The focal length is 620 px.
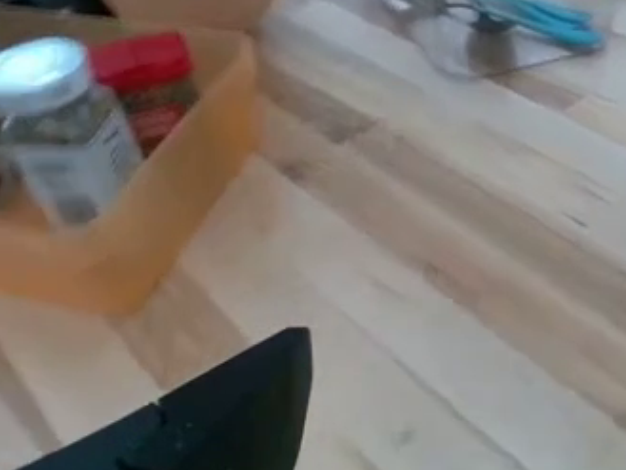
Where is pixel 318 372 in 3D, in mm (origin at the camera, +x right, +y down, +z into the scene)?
(4, 65, 298)

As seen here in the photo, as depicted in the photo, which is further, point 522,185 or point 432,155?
point 432,155

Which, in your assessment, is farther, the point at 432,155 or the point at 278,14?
the point at 278,14

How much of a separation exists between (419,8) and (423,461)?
35.0cm

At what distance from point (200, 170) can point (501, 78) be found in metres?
0.238

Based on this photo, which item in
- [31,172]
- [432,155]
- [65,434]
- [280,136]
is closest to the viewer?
[65,434]

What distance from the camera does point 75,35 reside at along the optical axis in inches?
17.42

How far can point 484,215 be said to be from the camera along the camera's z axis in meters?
0.356

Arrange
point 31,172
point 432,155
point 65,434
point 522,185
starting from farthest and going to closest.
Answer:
point 432,155 > point 522,185 > point 31,172 > point 65,434

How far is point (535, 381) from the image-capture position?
0.275m

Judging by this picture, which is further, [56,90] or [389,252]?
[389,252]

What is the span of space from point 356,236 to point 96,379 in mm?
151

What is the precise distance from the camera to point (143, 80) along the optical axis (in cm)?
35.4

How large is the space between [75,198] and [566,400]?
0.860ft

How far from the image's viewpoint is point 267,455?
3.42 inches

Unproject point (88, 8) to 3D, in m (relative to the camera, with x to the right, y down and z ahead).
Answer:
(-0.184, -0.190, 0.564)

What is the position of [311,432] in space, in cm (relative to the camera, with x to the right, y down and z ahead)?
(0.0, 8.7, 27.6)

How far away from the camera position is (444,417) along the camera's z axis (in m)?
0.270

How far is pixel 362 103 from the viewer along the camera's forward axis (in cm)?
45.5

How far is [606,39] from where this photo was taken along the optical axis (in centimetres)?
46.6

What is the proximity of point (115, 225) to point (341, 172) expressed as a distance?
0.491 feet

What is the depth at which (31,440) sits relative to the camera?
0.974 feet

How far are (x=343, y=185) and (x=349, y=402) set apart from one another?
0.154 meters
